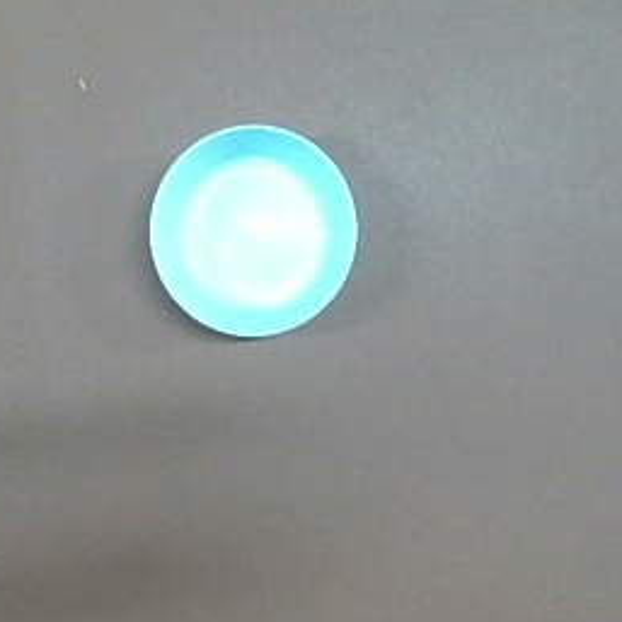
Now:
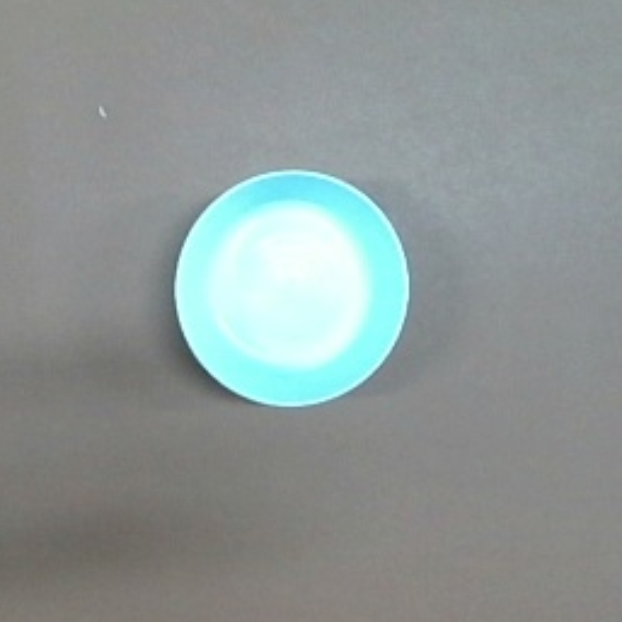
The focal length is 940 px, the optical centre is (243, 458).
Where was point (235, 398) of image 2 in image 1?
[208, 332]
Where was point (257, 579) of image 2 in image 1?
[235, 502]
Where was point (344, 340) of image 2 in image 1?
[304, 278]
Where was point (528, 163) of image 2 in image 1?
[463, 115]
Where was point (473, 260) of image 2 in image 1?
[418, 204]
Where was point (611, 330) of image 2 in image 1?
[545, 263]
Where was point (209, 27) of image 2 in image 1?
[175, 5]
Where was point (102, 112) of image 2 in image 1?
[83, 83]
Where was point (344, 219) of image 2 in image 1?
[300, 168]
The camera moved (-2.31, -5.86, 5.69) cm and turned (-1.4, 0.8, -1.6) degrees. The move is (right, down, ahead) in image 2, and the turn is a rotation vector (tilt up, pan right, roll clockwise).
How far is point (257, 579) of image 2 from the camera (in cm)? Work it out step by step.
Same point in image 1: (235, 502)
Lens distortion: small
With the camera's turn undone = (235, 502) rotated by (1.4, -0.8, 1.6) degrees = (221, 479)
Shift in y = 479 - 579 = -100 px
Pixels from centre = 479 - 458 = 21 px
Depth = (focal length * move down - pixels from centre * move ahead) / shift = (940 * (-5.86) - 21 * 5.69) / (-100) = (-5508.4 - 119.49) / (-100) = -5627.89 / (-100) = 56.3 cm
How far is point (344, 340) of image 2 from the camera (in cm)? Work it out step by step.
Same point in image 1: (304, 278)
Lens distortion: small
With the camera's turn undone = (304, 278) rotated by (1.4, -0.8, 1.6) degrees = (296, 256)
Shift in y = 256 - 340 = -84 px
Pixels from centre = 256 - 458 = -202 px
Depth = (focal length * move down - pixels from centre * move ahead) / shift = (940 * (-5.86) - (-202) * 5.69) / (-84) = (-5508.4 - (-1149.38)) / (-84) = -4359.02 / (-84) = 51.9 cm
